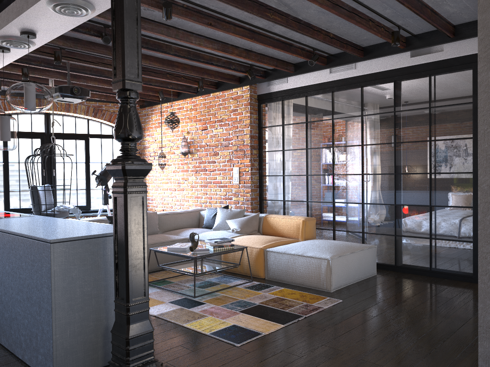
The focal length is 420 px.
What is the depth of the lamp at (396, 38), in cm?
441.1
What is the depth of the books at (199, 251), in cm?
438.5
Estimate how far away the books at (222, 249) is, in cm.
460.8
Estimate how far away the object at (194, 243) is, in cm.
424.6
